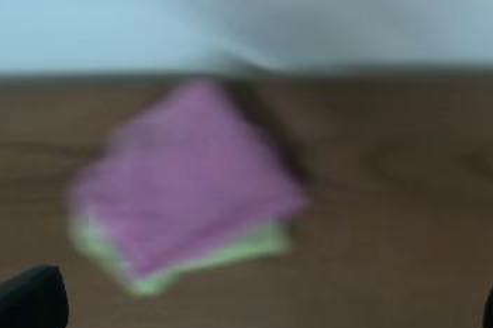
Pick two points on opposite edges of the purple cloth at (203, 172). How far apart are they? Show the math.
True span ≈ 15.8 cm
Opposite edges: (112, 240), (260, 132)
Span in the image = √((260 - 112)² + (240 - 132)²) = 183 px
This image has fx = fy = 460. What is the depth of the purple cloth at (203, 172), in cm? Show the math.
Depth = focal length · true span / span in the image = 460 · 15.8 / 183 = 39.7 cm
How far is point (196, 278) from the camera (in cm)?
46.3
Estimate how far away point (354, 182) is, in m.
0.489
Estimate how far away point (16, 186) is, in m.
0.518
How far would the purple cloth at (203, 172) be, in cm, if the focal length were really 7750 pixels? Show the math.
Depth = focal length · true span / span in the image = 7750 · 15.8 / 183 = 669.1 cm
